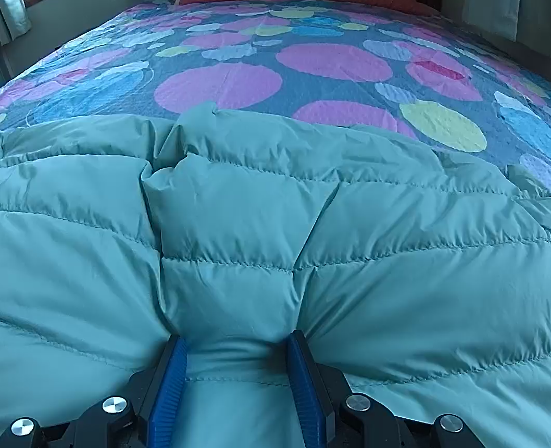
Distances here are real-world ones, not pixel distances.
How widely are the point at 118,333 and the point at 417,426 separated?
4.09 inches

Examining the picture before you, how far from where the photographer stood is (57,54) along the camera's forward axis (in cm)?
59.6

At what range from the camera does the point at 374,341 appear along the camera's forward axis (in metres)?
0.108

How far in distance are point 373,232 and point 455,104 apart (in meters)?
0.300

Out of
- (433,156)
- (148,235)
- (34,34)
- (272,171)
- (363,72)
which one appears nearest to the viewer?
(148,235)

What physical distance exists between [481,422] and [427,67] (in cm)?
47.4

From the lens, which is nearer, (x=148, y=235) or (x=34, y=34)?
(x=148, y=235)

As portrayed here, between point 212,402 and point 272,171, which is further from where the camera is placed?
point 272,171

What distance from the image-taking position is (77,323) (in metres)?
0.095

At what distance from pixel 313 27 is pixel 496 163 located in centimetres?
45.2

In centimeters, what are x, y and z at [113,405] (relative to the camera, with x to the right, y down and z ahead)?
(-4.1, 4.6, 6.5)

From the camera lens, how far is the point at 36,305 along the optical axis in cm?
9.0

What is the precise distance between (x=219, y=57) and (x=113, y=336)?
15.52 inches

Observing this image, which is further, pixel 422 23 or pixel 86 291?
pixel 422 23

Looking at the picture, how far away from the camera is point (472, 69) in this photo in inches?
17.79

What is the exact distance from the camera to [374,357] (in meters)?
0.105

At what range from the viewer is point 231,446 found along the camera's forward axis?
87 mm

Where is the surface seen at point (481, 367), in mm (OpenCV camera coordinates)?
(86, 53, 100)

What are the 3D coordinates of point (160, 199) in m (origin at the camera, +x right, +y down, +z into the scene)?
(-0.047, -0.011, 0.125)

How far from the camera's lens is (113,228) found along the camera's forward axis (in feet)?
0.384

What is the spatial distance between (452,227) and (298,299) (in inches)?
3.10

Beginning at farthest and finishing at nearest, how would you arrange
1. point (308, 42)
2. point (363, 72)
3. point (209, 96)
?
point (308, 42) > point (363, 72) > point (209, 96)

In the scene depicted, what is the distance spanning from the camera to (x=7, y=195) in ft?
0.370
